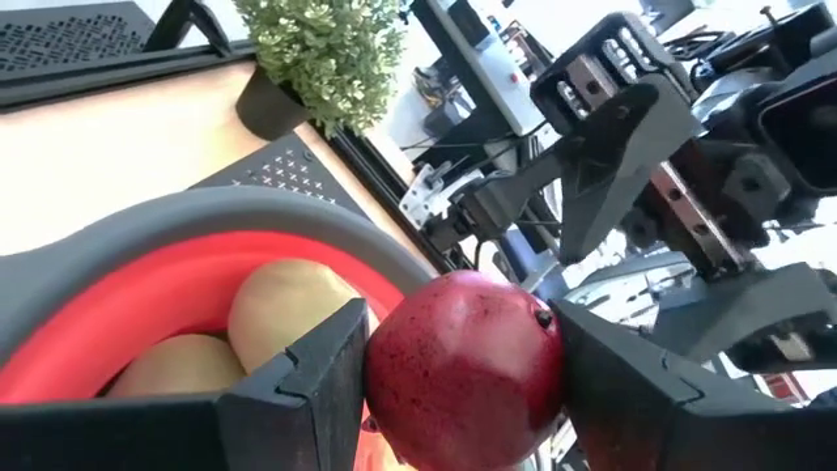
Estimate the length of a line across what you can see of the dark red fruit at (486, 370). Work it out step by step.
Physical span ≈ 4.2 cm
Edges: (366, 370), (563, 370)
Span in pixels = 563 - 366 = 197 px
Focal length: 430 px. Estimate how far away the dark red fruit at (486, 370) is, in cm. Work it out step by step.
Distance = focal length × physical span / span in pixels = 430 × 4.2 / 197 = 9.2 cm
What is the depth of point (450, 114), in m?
2.818
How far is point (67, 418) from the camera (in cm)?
3.5
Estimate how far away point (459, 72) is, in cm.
102.6
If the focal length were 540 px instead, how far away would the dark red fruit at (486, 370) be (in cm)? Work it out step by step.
Distance = focal length × physical span / span in pixels = 540 × 4.2 / 197 = 11.5 cm
